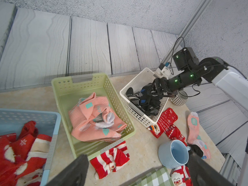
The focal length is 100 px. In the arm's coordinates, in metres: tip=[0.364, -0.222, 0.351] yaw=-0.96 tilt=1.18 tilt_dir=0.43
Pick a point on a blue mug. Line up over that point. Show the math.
Blue mug: at (164, 155)
Spot straight below the gripper: (95, 178)
Offset right in the picture ≈ 0.253 m
Offset up in the picture ≈ 0.076 m
Picture right, in the arm's axes = (cos(yaw), sin(yaw)) = (cos(-0.96), sin(-0.96)) = (0.574, -0.819)
Picture up, in the arm's axes = (-sin(yaw), cos(yaw)) = (0.819, 0.574)
Move = offset right * picture right + offset up * picture up = 0.253 * (0.574, -0.819) + 0.076 * (0.819, 0.574) = (0.207, -0.164) m
New position = tip + move = (0.364, -0.222) + (0.207, -0.164) = (0.571, -0.386) m
Distance to move = sqrt(0.207^2 + (-0.164)^2) = 0.264 m
Lined up before the move (within 0.02 m)? 0.264 >= 0.02, so no
